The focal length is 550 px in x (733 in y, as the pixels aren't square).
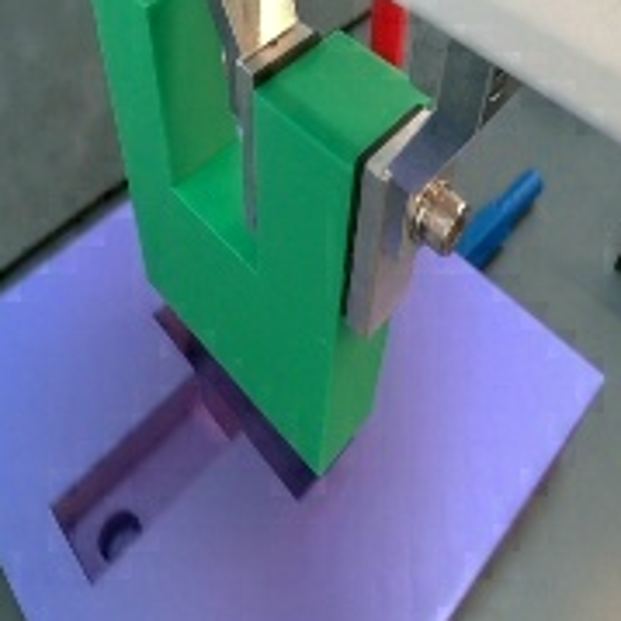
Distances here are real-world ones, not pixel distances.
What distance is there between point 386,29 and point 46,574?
304 millimetres

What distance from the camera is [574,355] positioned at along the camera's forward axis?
252 millimetres

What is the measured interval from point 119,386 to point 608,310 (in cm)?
28.6

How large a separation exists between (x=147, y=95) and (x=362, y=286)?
0.274 ft

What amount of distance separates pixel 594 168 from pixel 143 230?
1.111ft

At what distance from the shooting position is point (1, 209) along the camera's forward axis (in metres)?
0.35

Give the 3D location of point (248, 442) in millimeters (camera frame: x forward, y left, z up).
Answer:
(229, 27, -42)

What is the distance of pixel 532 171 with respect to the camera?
376 mm

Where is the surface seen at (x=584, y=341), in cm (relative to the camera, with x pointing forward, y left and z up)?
(32.6, -16.2, -1.4)

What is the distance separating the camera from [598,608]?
0.808 ft

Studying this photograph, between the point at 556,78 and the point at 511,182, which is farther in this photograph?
the point at 511,182

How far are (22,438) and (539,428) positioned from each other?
0.22 m

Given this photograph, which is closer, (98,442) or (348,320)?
(348,320)

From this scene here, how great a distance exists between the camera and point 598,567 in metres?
0.26

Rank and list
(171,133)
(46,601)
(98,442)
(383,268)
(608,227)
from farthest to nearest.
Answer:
(608,227) → (98,442) → (46,601) → (171,133) → (383,268)

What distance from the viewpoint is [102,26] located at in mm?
168

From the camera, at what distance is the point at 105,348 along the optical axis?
0.830 ft

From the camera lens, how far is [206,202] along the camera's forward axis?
0.584ft

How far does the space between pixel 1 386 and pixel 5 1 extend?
0.21 meters

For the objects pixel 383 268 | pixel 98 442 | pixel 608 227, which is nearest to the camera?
pixel 383 268

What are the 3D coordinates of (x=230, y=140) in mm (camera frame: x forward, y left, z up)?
(192, 28, 44)

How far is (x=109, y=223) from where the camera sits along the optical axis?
29.6cm

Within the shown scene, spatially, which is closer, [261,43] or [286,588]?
[261,43]
